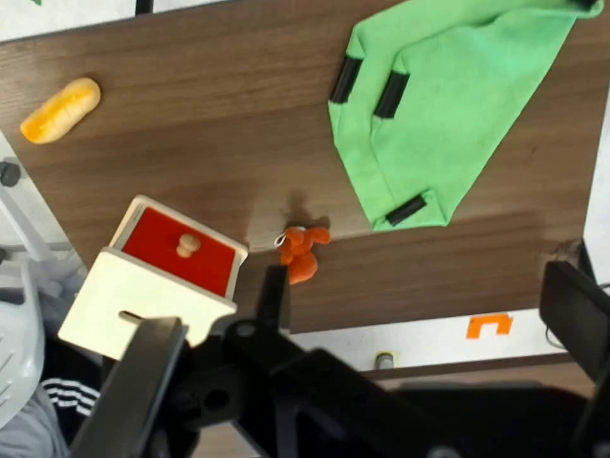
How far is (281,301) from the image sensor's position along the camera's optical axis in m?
0.131

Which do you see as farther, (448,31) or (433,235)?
(433,235)

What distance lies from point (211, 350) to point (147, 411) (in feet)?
0.094

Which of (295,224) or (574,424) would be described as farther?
(295,224)

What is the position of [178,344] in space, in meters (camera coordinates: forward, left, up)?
(0.109, 0.029, -0.026)

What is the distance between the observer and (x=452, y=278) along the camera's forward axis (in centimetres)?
58.5

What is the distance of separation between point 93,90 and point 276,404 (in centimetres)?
46.0

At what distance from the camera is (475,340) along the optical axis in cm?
149.0

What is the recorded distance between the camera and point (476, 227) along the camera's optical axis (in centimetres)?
53.6

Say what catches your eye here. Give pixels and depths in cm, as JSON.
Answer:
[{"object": "knob", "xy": [188, 245], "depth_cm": 53.5}]

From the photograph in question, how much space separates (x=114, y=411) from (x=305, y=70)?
41.1cm

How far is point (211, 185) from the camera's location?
1.774 feet

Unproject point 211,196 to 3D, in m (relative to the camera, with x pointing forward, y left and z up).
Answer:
(0.550, 0.107, 0.037)

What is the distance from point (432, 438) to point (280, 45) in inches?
16.82

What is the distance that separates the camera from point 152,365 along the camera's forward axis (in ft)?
0.333

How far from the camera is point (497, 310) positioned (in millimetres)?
610

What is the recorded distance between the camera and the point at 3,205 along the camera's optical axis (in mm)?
1333

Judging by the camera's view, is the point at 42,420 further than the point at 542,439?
Yes
